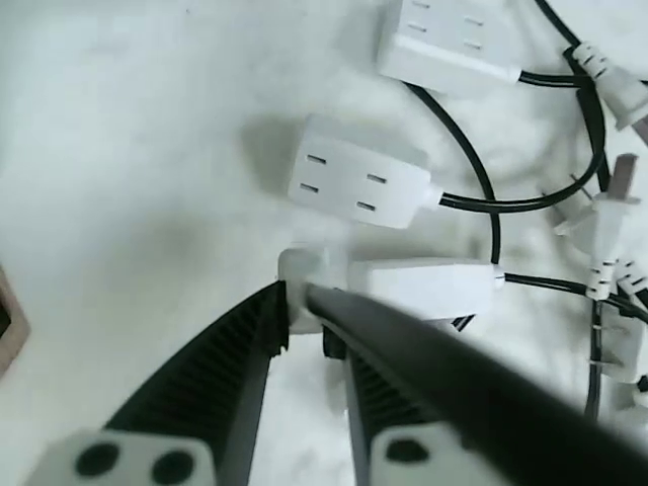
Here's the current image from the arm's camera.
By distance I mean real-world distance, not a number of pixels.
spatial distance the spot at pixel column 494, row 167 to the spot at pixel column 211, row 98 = 12 centimetres
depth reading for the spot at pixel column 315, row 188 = 16 centimetres
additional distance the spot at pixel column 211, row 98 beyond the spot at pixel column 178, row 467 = 11 centimetres
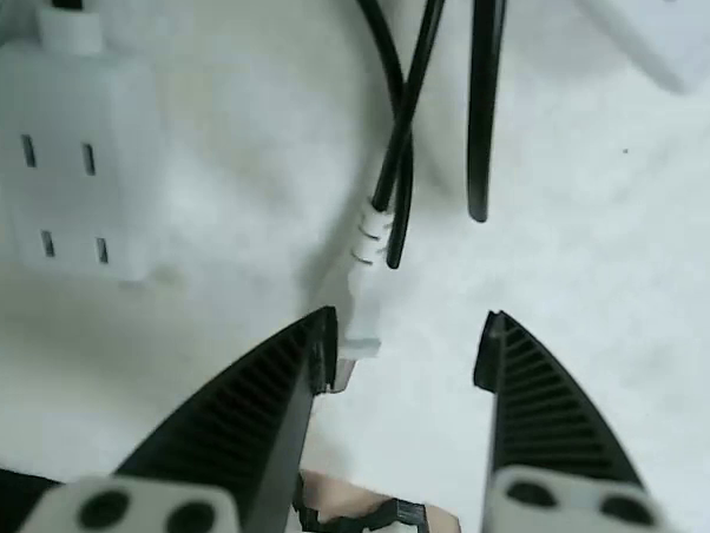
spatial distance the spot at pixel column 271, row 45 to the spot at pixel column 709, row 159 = 10 centimetres
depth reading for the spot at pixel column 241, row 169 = 13 centimetres
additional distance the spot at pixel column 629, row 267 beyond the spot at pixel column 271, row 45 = 3 centimetres
